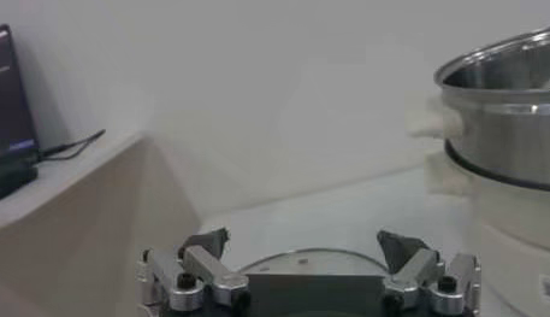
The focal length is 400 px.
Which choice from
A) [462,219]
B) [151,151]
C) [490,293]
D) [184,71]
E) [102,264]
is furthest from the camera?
[102,264]

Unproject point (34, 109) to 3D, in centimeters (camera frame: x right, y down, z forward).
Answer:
(-47.7, -9.9, 79.6)

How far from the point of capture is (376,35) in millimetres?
658

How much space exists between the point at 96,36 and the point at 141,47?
87mm

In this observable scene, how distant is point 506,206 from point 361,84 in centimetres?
40.7

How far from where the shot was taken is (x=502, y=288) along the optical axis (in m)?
0.375

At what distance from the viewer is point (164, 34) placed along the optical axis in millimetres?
710

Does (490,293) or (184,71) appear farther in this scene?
(184,71)

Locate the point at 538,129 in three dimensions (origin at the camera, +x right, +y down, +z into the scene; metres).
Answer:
(0.188, -0.021, 0.272)

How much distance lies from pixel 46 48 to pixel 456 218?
2.536 feet

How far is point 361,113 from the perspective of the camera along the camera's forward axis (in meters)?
0.706

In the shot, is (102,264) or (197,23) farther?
(102,264)

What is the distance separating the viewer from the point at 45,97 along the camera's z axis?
783mm

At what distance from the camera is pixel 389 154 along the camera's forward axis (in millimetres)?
723

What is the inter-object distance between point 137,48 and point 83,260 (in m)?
0.484

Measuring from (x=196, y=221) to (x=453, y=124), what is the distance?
60.3 cm

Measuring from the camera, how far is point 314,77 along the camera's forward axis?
69.7cm

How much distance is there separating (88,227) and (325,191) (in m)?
0.512

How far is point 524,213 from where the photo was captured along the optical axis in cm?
30.9

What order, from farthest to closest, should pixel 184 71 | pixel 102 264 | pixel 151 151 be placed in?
pixel 102 264
pixel 151 151
pixel 184 71

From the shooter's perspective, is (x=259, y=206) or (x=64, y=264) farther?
(x=64, y=264)

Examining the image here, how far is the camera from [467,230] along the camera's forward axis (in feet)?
1.691

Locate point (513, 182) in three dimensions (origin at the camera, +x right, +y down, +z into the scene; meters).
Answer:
(0.187, 0.019, 0.302)
